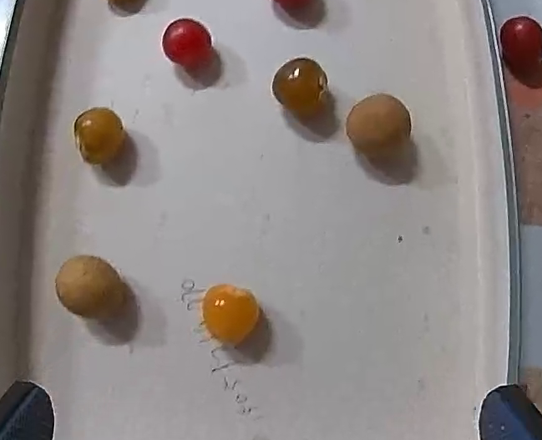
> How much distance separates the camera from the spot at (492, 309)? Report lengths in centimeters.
About 19.1 centimeters.
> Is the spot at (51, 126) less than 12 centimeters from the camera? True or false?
False.
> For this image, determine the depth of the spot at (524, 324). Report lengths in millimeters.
Roughly 201 millimeters from the viewpoint.
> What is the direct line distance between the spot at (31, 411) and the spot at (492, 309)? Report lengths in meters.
0.170 meters or so.
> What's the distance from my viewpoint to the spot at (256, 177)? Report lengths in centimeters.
It's 21.3 centimeters away.
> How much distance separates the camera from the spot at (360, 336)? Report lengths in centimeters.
Looks like 20.0 centimeters.
